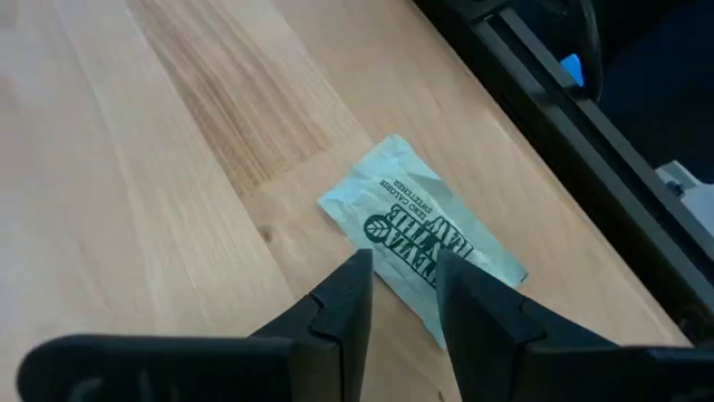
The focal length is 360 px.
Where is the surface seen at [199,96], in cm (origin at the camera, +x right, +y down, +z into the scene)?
(-5.1, -3.4, 11.4)

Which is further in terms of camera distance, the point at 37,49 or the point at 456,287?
the point at 37,49

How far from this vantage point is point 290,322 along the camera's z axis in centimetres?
6.3

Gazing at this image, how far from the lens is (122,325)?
3.78 inches

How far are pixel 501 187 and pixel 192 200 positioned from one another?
9.3cm

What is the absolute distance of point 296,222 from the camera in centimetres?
10.6

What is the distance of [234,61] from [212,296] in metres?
0.07

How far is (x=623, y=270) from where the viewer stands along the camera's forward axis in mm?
108

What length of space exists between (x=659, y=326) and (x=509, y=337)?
0.08 meters

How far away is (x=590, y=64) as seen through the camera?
0.384ft

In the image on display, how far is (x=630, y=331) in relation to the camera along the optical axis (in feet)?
0.34

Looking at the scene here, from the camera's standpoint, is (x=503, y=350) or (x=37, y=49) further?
(x=37, y=49)

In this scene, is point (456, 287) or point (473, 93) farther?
point (473, 93)

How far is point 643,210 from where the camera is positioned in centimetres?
11.0

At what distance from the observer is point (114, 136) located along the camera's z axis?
0.11 metres

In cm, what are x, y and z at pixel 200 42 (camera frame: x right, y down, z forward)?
(-5.3, -5.3, 11.9)

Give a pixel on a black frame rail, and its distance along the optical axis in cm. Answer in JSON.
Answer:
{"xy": [580, 146], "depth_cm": 11.3}

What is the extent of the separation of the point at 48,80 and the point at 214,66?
0.168 feet
